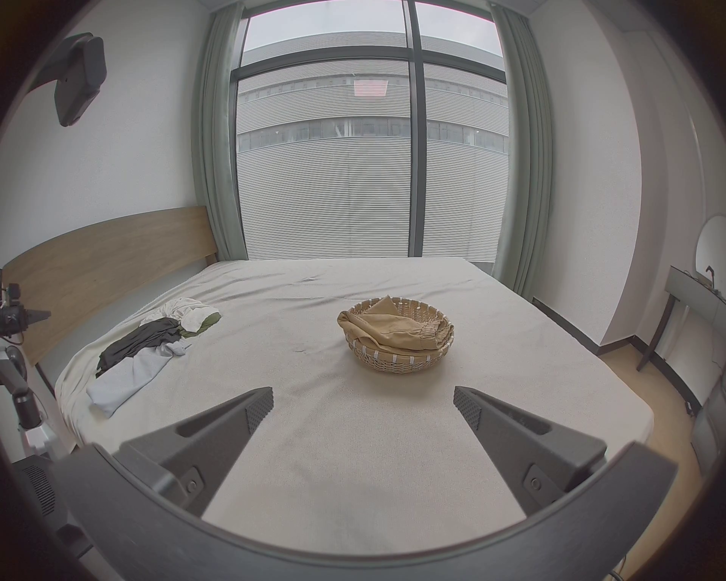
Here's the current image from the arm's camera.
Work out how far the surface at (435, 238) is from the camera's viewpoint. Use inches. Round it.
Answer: around 55 inches
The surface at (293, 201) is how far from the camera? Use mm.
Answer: around 1378 millimeters
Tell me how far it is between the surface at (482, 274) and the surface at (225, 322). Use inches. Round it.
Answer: around 51 inches
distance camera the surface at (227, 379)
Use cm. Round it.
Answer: around 39 centimeters
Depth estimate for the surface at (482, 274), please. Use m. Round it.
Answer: around 1.05 meters
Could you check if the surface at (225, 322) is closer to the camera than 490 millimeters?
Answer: no
